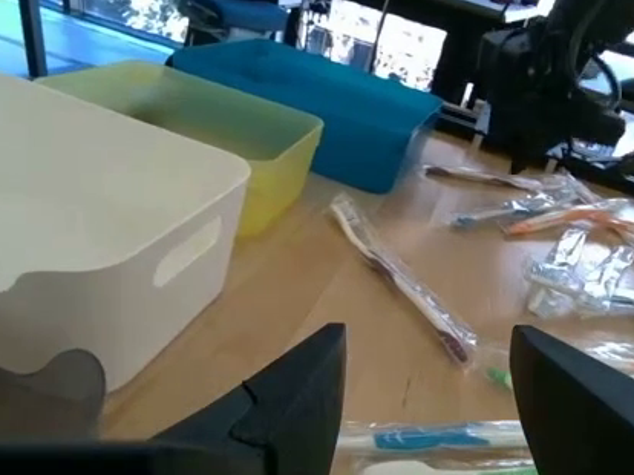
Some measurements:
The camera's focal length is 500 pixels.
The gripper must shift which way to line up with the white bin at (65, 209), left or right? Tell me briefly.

Going by the photo, left.

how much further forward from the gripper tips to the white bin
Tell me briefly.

Estimated 232 mm.

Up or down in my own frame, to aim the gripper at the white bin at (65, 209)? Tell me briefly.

It's down in the gripper's frame.

